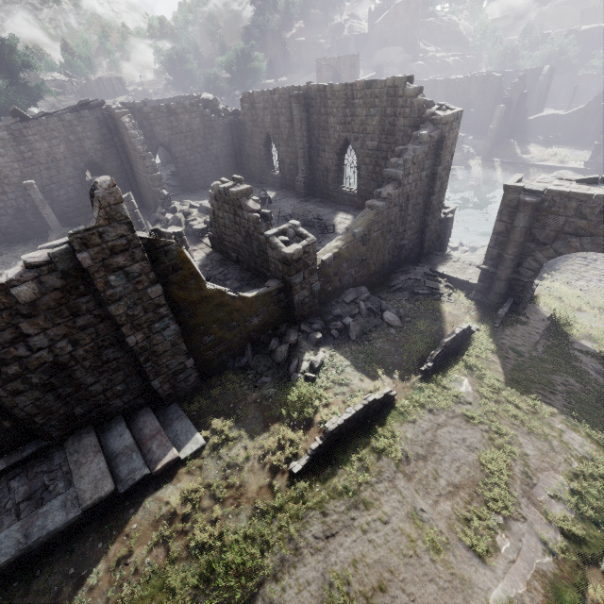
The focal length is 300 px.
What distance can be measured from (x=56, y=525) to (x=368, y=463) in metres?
7.41

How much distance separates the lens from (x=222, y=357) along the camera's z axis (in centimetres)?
1104

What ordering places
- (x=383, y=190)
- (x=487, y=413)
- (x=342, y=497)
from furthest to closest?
(x=383, y=190) > (x=487, y=413) > (x=342, y=497)

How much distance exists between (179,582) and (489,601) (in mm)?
6137

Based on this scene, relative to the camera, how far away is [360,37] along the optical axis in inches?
3004

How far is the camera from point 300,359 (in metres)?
11.2

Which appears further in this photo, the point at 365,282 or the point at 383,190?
the point at 365,282

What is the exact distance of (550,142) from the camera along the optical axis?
3944 cm

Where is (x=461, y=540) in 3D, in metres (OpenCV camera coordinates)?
(3.48, 5.22, 6.62)

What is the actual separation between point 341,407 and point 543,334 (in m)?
9.54

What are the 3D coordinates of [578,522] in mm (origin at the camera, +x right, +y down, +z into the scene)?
(6284, 4999, 6852)

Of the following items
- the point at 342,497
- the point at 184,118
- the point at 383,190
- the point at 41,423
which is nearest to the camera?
the point at 342,497

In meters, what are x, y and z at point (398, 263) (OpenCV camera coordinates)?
(5.42, -2.14, 16.92)

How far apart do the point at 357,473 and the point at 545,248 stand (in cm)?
1154

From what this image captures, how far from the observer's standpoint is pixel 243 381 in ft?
35.5

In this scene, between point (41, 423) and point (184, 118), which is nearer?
point (41, 423)

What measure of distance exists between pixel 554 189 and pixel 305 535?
1400 cm

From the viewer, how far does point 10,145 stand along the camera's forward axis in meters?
18.9

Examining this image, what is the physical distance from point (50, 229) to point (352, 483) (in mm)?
25941

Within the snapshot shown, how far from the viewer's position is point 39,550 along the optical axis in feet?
22.4

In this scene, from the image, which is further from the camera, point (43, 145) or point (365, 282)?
point (43, 145)

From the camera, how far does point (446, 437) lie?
8.56 meters

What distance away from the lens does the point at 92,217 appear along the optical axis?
75.8 ft
